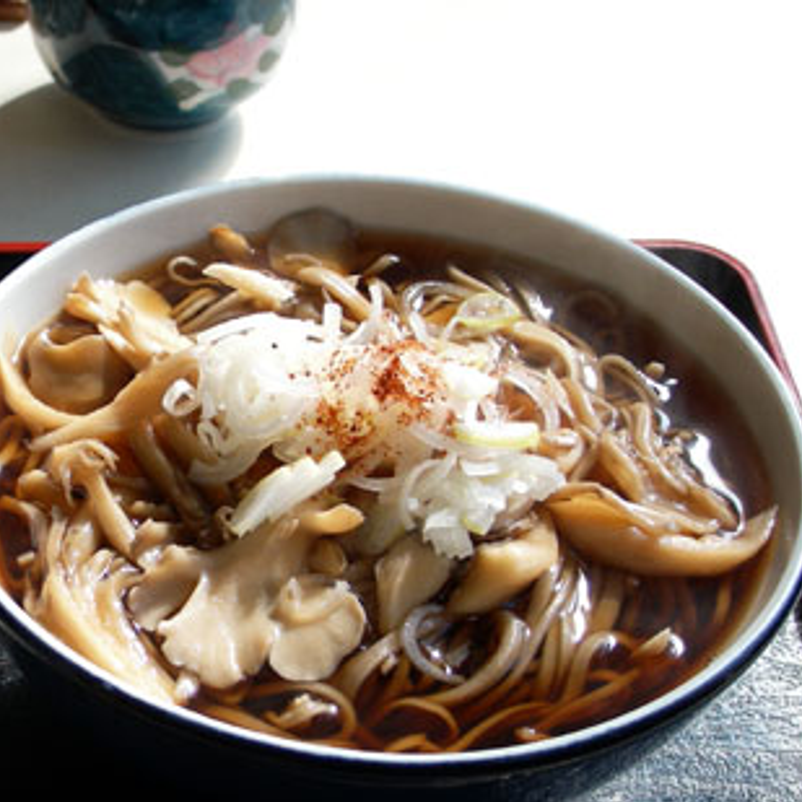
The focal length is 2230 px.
### Width across the sliced white onion at column 284, row 491, please. (Unit: mm)
Roughly 9 millimetres.

### I'd like to know the distance between the mushroom at column 250, row 603 and the sliced white onion at column 284, row 491. (Unit: mm)
Roughly 26 millimetres.

### Quick question, how long is the sliced white onion at column 284, row 491? (Unit: mm)
Roughly 29 millimetres.

### Please, the length of the mushroom at column 250, row 603? (Unit: mm)
Roughly 49 millimetres.

